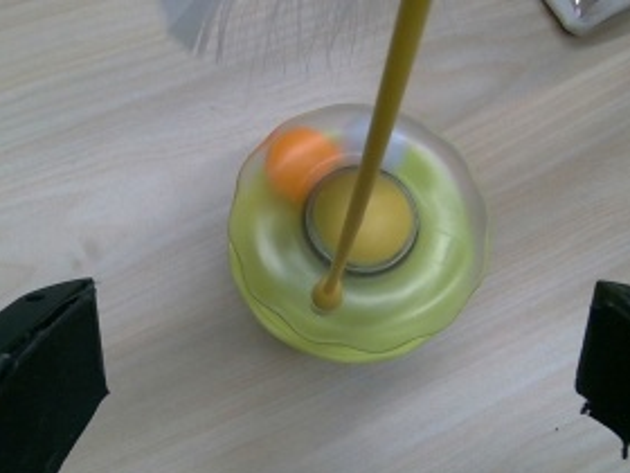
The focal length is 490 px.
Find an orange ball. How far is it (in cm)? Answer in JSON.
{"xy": [302, 156], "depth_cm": 16.2}
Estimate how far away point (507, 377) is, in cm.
20.8
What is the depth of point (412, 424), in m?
0.20
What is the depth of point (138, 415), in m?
0.19
